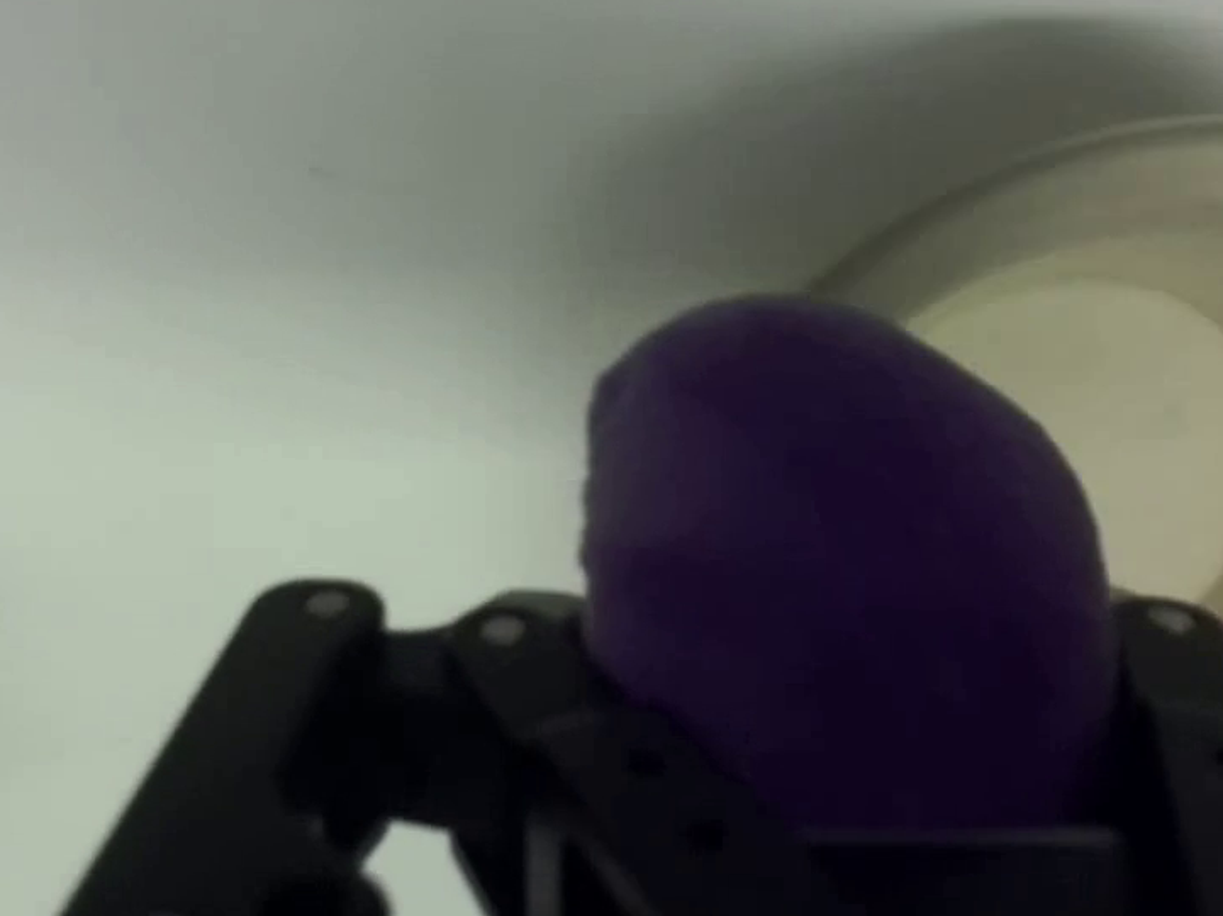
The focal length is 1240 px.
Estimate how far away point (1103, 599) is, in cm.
12.2
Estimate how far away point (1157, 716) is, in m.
0.107
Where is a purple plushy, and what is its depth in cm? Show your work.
Position in the image: (845, 565)
Endpoints: (584, 564), (1101, 564)
Size in pixels = 1101 - 584 = 517 px
Physical size ≈ 5.1 cm
Distance = focal length * physical size / size in pixels = 1240 * 5.1 / 517 = 12.2 cm
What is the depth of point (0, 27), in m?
0.201
